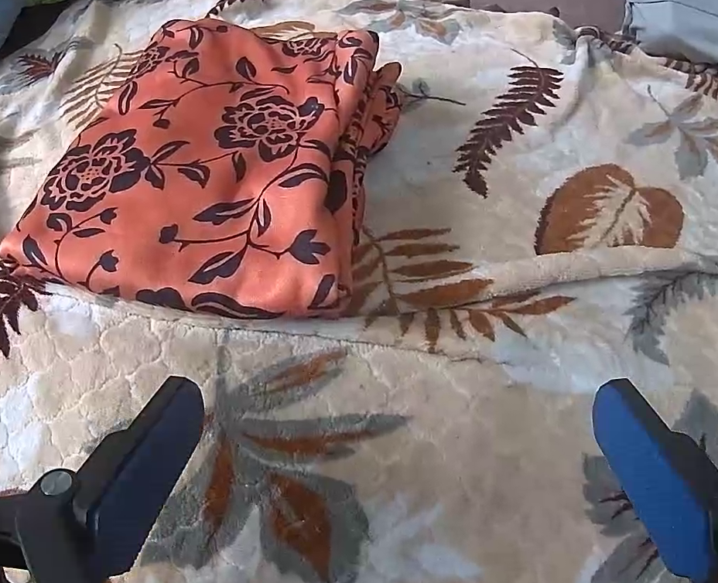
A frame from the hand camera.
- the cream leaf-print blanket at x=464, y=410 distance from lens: 9.6 inches
